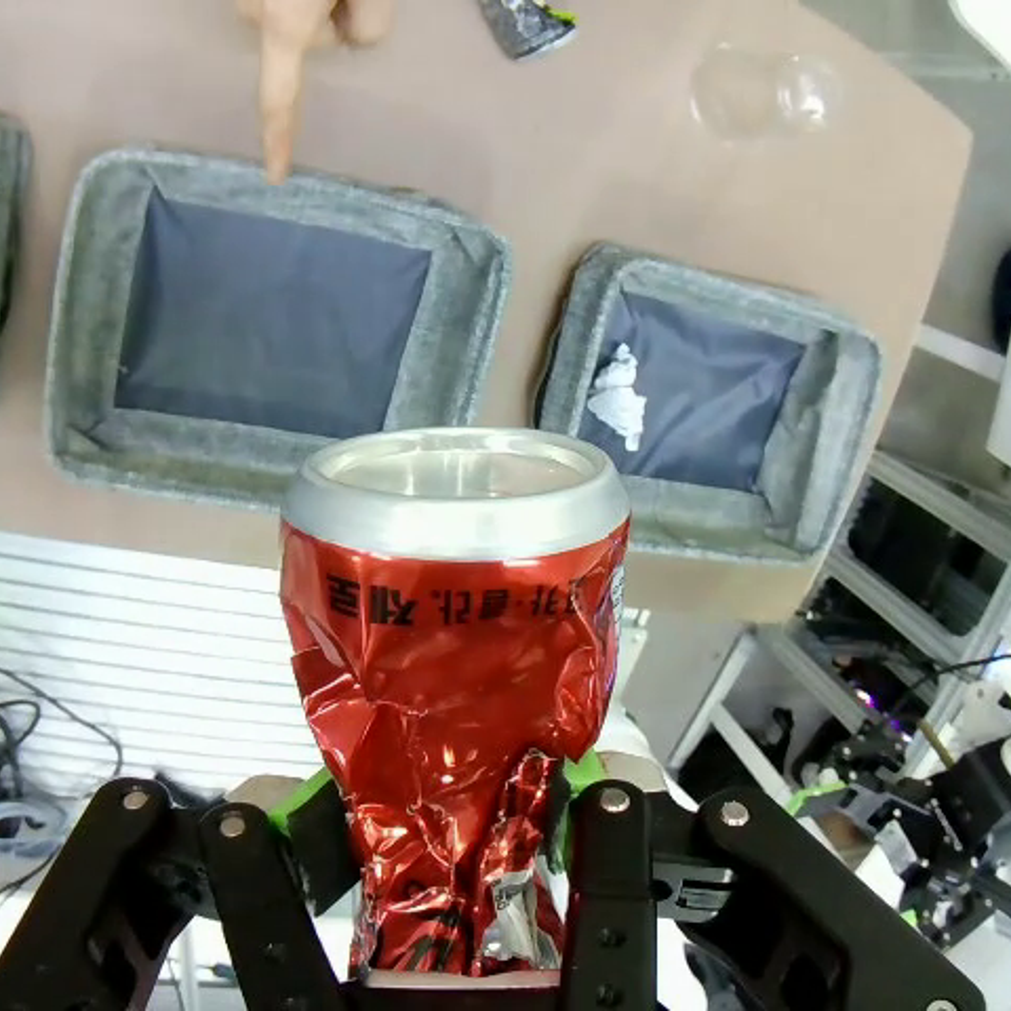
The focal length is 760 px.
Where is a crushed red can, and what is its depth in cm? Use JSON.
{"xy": [453, 557], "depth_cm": 10.2}
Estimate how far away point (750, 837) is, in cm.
9.6
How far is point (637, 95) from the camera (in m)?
0.52
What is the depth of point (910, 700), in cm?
183.7
